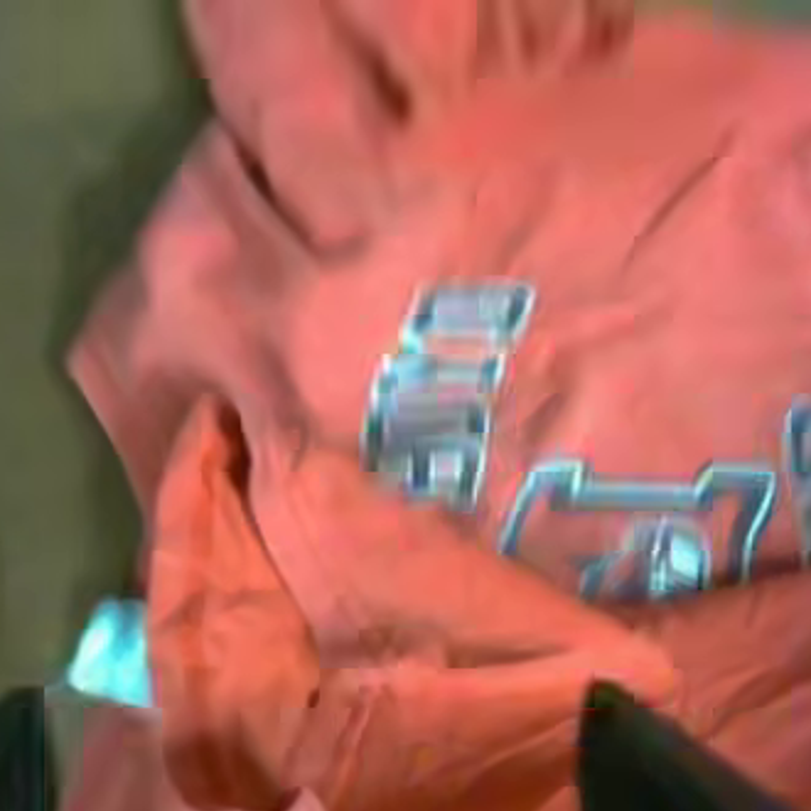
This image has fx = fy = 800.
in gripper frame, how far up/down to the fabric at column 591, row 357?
Down 3.0 cm.

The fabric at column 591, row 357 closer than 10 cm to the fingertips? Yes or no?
No.

